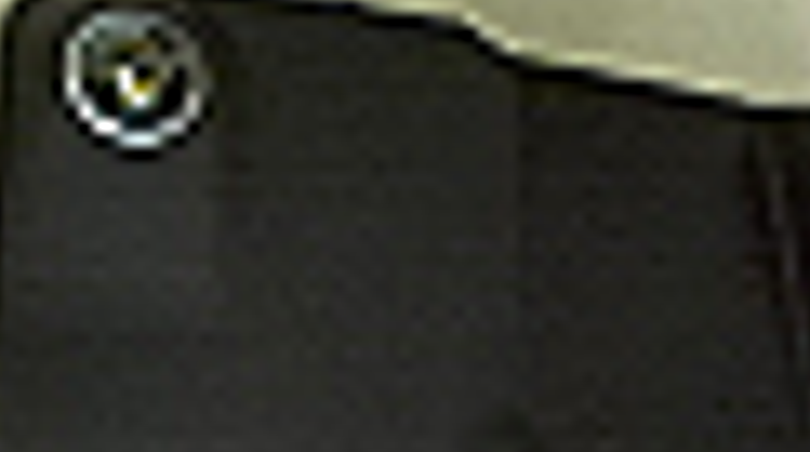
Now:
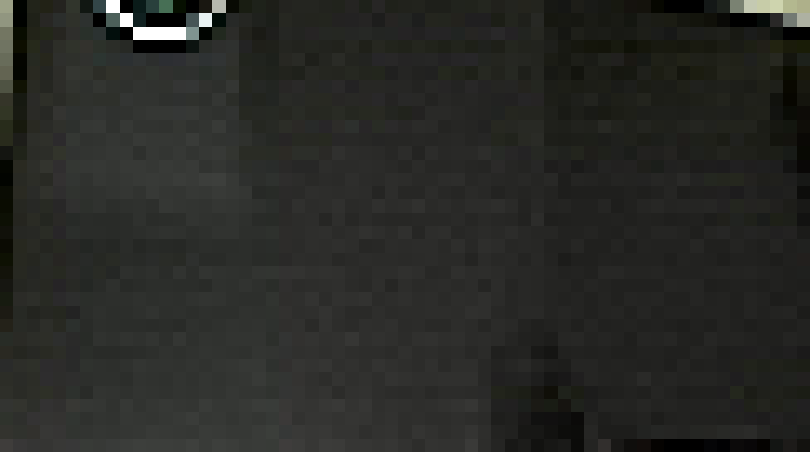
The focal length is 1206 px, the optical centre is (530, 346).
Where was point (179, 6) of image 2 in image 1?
[153, 111]
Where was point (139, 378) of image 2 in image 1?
out of view
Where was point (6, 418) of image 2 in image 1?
out of view
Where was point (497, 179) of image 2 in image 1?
[469, 267]
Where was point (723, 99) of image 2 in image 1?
[686, 180]
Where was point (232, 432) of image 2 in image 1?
out of view
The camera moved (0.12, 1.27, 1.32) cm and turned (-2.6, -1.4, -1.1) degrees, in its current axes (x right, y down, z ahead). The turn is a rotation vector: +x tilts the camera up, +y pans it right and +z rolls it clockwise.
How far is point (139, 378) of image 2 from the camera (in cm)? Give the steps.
In image 1: out of view, so can't triangulate
Estimated depth ≈ 45.0 cm
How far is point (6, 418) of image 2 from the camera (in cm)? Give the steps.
In image 1: out of view, so can't triangulate
Estimated depth ≈ 43.2 cm
